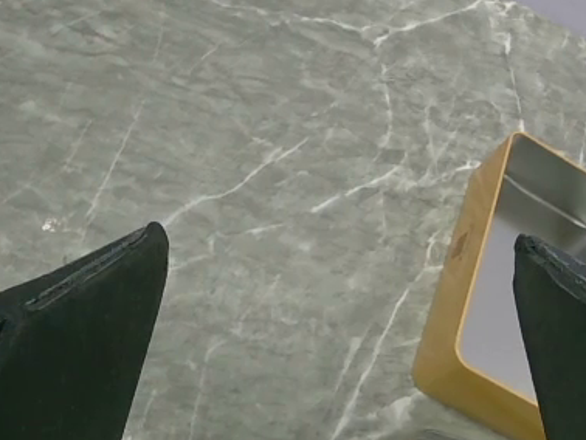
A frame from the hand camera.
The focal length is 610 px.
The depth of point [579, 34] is 599 millimeters.
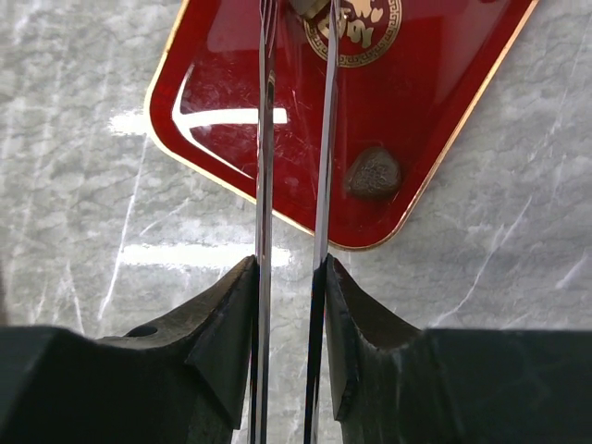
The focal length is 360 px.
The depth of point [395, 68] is 208 millimeters.
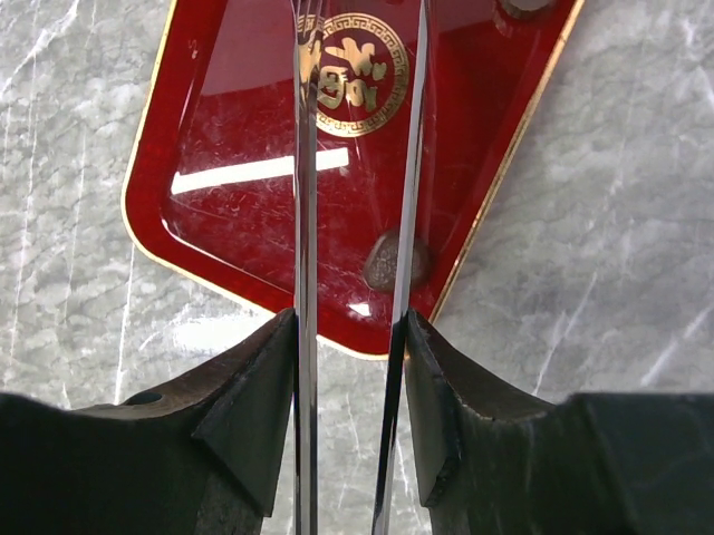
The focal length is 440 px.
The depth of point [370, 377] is 232 millimeters.
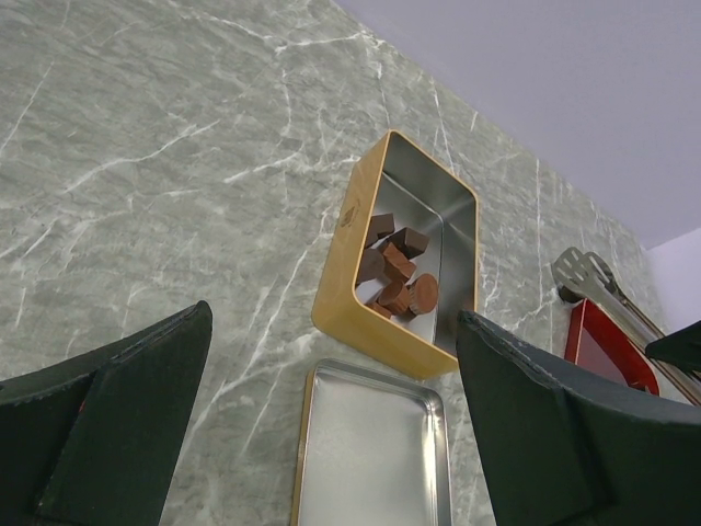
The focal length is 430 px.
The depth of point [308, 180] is 365 millimeters.
